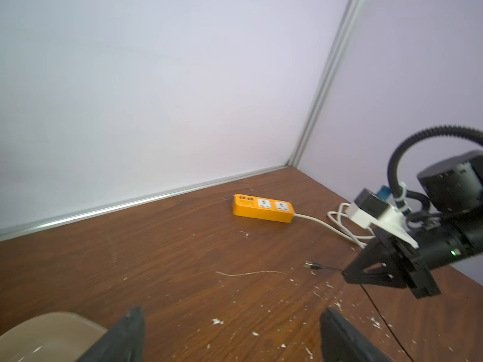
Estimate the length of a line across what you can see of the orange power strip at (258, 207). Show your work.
Physical size ≈ 16.0 cm
Opposite edges: (232, 203), (294, 213)
Size in pixels = √((294 - 232)² + (213 - 203)²) = 63 px
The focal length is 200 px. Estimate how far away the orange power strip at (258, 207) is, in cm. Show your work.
Distance from the camera = focal length · physical size / size in pixels = 200 · 16.0 / 63 = 50.8 cm
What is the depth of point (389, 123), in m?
0.59
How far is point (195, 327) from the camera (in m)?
0.30
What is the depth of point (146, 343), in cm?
27.5
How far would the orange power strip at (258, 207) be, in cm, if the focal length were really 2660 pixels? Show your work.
Distance from the camera = focal length · physical size / size in pixels = 2660 · 16.0 / 63 = 675.6 cm
